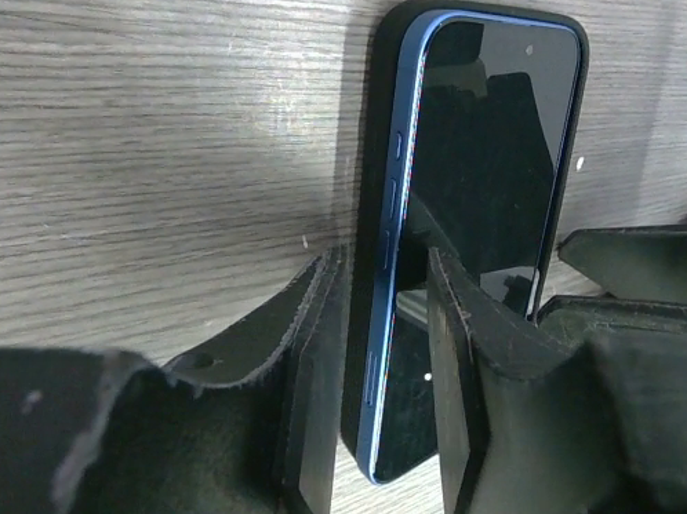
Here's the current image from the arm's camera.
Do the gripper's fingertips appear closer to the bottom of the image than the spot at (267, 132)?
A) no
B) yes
B)
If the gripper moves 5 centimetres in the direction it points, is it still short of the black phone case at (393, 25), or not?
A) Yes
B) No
B)
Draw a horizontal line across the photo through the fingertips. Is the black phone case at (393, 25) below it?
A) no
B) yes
A)
